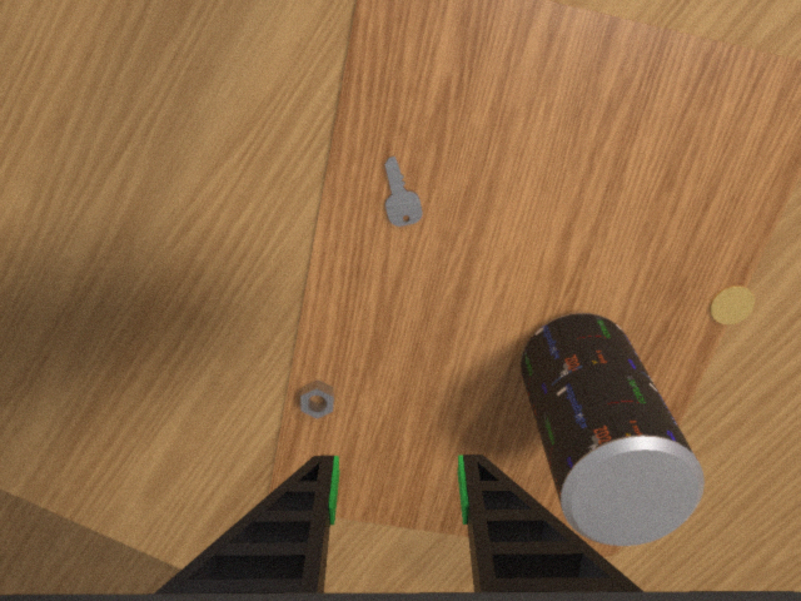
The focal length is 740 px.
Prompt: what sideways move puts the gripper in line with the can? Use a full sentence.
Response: The left/right displacement of the can relative to the tool tip is 3.7 inches right.

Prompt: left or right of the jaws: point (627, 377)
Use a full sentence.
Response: In the photo, point (627, 377) is found to the right of the gripper.

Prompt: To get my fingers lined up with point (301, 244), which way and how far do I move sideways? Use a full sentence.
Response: Centering the tool tip on point (301, 244) calls for a sideways translation of 2.1 inches left.

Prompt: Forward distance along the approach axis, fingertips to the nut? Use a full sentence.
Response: For the fingertips to be even with the nut, the arm must advance 9.2 inches.

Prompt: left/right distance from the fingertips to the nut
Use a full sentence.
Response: The TCP must translate sideways to align with the nut, by 1.9 inches left.

